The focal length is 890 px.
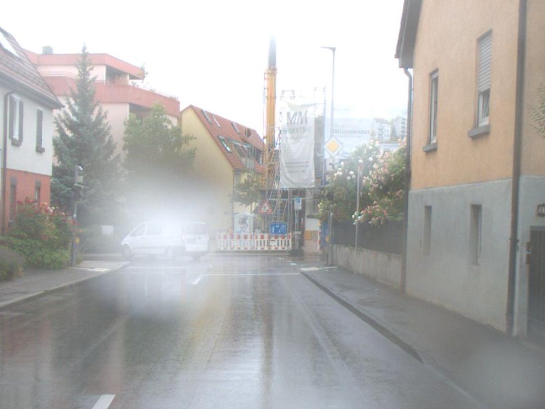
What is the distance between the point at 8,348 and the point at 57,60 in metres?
36.4

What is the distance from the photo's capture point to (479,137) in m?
14.1

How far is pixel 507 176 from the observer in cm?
1260

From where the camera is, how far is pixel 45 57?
6432 centimetres

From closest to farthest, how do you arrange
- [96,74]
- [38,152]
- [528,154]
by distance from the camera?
[528,154] < [38,152] < [96,74]

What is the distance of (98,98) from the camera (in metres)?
63.5

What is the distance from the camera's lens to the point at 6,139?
3117cm

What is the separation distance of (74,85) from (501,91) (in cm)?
5093

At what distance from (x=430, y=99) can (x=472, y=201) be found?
421 cm

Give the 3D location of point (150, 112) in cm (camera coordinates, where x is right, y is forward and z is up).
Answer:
(-920, 6719, 658)

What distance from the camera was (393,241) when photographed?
22.3 m

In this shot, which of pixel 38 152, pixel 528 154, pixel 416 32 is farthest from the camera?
pixel 38 152

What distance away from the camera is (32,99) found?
34.8 m

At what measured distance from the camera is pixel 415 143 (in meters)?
19.3

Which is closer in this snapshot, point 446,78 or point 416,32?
point 446,78

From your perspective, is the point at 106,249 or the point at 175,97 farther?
the point at 175,97

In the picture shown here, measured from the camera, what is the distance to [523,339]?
11.5 metres

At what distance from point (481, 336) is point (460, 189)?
12.3 ft

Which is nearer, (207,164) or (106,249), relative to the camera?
(106,249)

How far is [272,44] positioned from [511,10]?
46986 mm

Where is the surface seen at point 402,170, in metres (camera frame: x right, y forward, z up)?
(3.28, 22.38, 0.81)

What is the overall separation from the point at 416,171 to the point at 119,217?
142ft

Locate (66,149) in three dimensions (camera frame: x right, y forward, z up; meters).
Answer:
(-12.45, 54.04, 3.15)
